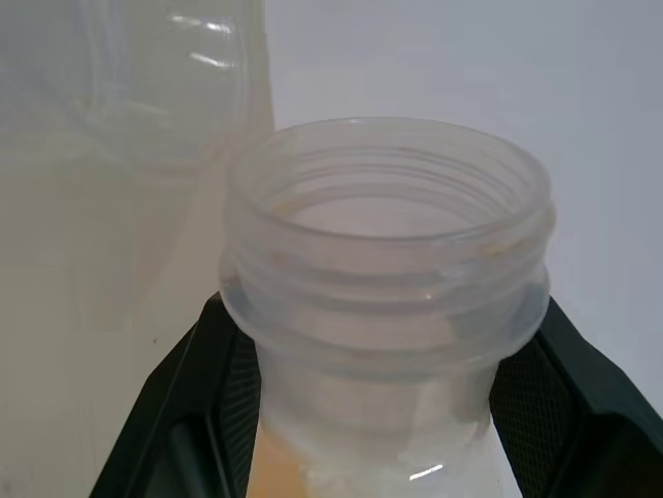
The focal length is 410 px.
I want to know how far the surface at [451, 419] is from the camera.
7.7 centimetres
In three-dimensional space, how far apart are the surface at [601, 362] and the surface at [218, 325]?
6.2 centimetres
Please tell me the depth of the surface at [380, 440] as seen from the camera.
7.6 centimetres
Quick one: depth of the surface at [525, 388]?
6.9 centimetres
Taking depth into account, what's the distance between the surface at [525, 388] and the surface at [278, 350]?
4.3 centimetres
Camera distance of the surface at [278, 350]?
6.9 centimetres
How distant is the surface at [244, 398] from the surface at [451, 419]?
3.9 centimetres
